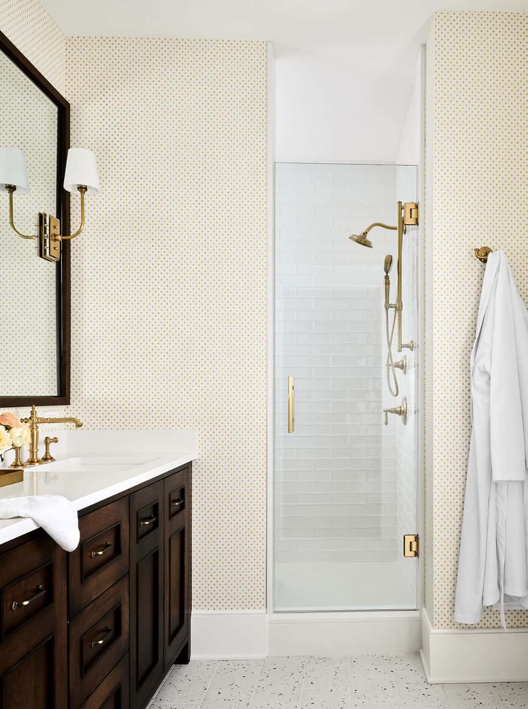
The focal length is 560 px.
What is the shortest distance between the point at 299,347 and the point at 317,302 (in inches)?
8.3

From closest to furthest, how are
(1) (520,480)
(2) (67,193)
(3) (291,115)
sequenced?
1. (1) (520,480)
2. (2) (67,193)
3. (3) (291,115)

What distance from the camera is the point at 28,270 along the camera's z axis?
2.14 metres

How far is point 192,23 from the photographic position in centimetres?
237

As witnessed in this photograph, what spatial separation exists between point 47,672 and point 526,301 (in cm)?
208

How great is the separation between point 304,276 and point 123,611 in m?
1.50

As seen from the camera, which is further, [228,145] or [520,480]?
[228,145]

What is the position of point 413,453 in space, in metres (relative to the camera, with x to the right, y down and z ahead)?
(0.67, 0.44, 2.49)

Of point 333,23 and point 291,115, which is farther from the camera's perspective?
point 291,115

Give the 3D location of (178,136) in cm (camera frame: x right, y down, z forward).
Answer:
(-38, -96, 246)

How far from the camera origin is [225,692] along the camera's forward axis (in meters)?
2.10

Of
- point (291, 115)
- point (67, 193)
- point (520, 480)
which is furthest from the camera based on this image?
point (291, 115)

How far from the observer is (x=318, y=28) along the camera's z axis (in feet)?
7.76

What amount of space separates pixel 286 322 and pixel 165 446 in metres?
0.75

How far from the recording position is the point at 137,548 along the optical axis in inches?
69.2

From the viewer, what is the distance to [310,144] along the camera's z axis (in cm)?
335

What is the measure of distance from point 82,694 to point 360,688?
1.20m

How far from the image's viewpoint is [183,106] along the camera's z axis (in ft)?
8.09

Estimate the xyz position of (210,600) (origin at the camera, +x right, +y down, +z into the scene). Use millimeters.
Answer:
(-231, 1055, 2383)

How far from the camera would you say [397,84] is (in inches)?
110

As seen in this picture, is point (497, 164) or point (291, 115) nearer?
point (497, 164)

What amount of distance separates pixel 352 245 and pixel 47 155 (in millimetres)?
1338

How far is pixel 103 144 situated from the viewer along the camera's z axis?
246cm
